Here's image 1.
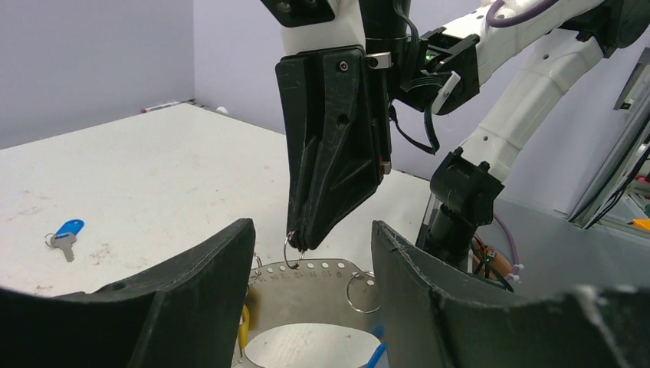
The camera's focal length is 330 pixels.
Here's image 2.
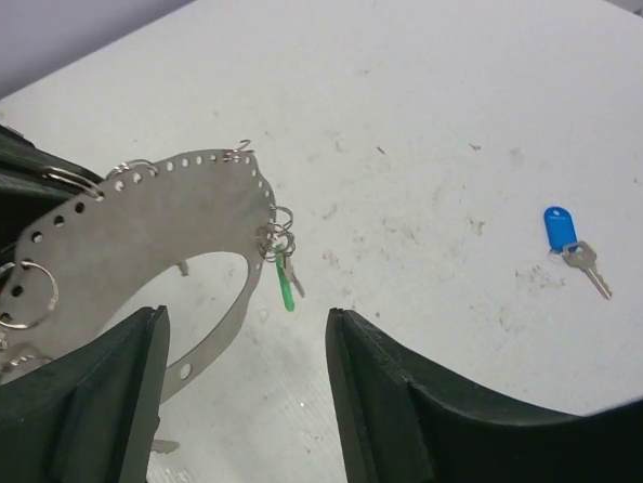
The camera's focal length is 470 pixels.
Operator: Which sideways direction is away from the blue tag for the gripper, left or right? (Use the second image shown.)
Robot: Left.
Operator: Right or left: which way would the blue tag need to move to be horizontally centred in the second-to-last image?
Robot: Right.
